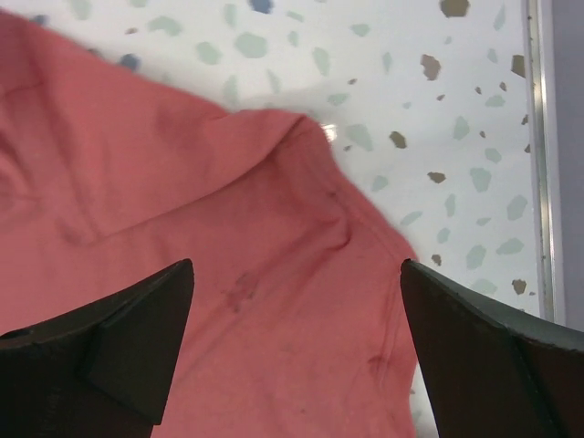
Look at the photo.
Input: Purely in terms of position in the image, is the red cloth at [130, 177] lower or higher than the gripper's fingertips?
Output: higher
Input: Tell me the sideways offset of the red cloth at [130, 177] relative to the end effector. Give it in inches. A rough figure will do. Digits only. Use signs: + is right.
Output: -4
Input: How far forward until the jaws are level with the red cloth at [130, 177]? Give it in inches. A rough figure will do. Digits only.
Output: 3
